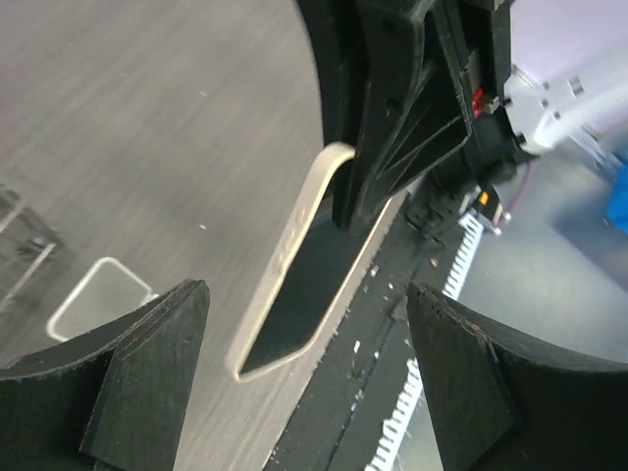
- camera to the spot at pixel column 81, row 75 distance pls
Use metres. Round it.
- 0.43 metres.
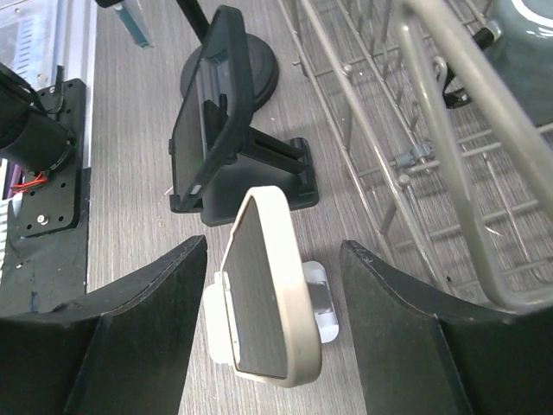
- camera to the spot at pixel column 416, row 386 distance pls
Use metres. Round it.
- 0.07 metres.
